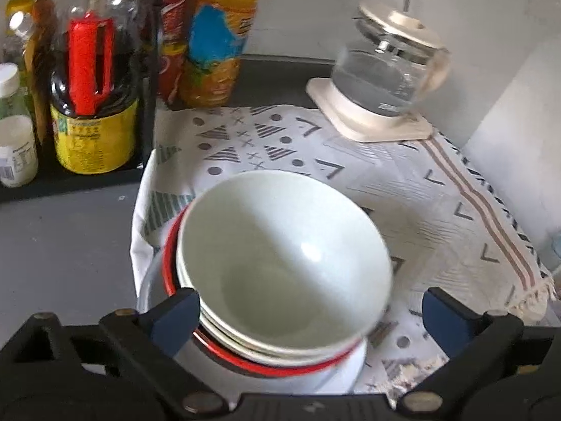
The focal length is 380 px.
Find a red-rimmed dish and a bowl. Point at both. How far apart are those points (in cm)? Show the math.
Red-rimmed dish: pixel (217, 353), depth ≈ 22.0 cm
Bowl: pixel (288, 266), depth ≈ 31.6 cm
Offset in the image plane ≈ 5.7 cm
Depth offset = 31.6 − 22.0 = 9.6 cm
Distance = √(offset in the image plane² + depth offset²) = √(5.7² + 9.6²) = 11.2 cm
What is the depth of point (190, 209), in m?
0.249
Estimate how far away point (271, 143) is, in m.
0.528
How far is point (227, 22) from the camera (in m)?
0.430
